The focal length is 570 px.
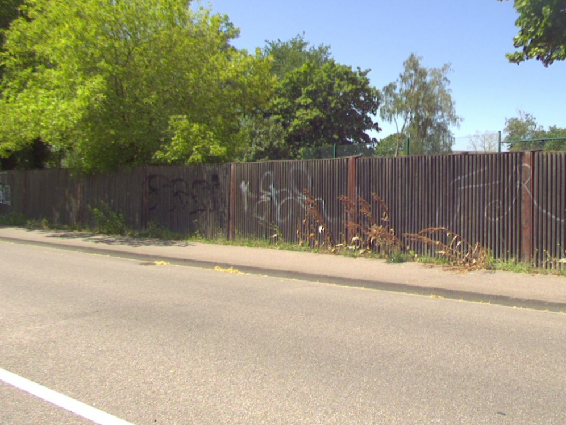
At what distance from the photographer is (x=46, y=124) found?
15342 mm

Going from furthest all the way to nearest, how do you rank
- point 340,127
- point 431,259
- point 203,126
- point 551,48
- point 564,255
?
point 340,127 → point 203,126 → point 551,48 → point 431,259 → point 564,255

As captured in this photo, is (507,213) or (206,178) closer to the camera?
(507,213)

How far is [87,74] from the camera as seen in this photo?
1694 centimetres

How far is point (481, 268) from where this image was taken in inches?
382

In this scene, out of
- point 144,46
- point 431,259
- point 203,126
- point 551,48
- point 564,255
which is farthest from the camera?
point 203,126

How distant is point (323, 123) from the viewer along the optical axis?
64308 mm

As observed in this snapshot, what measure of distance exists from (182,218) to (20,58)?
820 centimetres

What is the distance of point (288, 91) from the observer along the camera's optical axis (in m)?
67.2

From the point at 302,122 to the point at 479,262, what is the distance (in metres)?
57.4

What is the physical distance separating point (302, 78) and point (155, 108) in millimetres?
50919

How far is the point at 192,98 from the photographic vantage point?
62.3ft

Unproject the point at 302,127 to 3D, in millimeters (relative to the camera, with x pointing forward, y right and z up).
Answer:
(63140, 2222, 9239)

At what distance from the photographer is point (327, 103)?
67.1 m

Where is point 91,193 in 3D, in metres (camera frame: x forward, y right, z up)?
(20.23, -6.30, 0.67)

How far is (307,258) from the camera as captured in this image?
1183 cm

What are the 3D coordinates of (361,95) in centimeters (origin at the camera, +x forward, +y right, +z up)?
(6700, 942, 1367)

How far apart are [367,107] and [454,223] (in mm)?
57874

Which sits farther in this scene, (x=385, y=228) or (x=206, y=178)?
(x=206, y=178)

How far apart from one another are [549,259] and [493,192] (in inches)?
61.5

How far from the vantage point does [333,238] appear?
12.7 meters

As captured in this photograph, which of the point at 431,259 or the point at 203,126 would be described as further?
the point at 203,126

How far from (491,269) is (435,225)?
1.61 m
